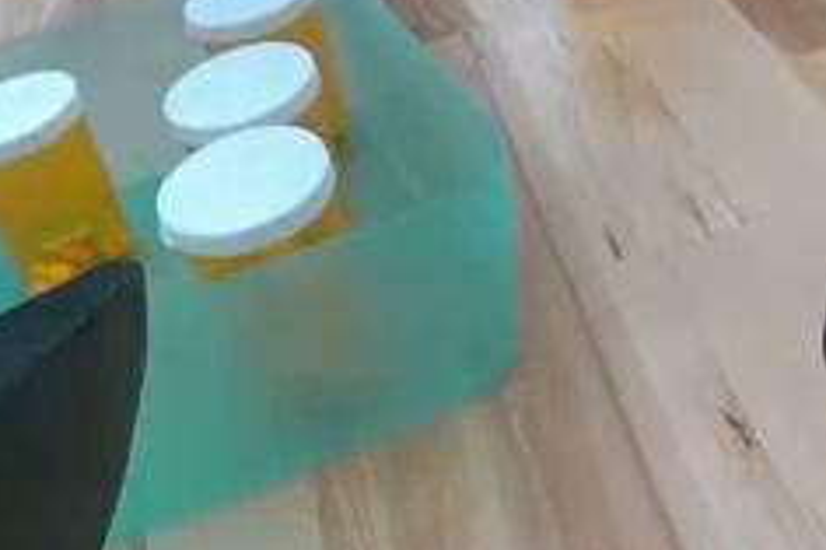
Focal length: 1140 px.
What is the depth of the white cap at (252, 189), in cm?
26.9
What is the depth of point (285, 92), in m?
0.309
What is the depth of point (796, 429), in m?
0.260
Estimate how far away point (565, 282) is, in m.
0.322
